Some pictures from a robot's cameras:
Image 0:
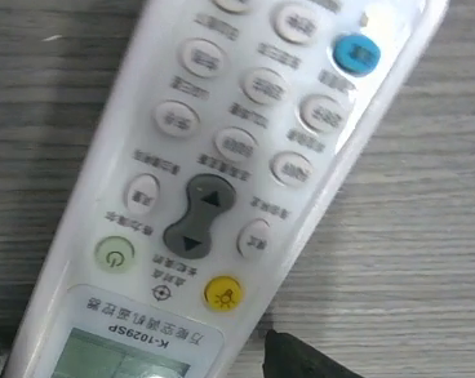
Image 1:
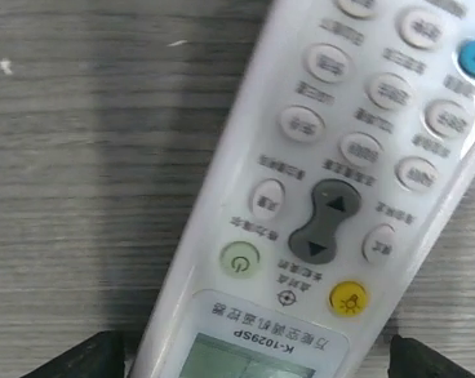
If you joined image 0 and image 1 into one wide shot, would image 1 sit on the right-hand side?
no
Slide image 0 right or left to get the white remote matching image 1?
right
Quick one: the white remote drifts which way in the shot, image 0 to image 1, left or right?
right
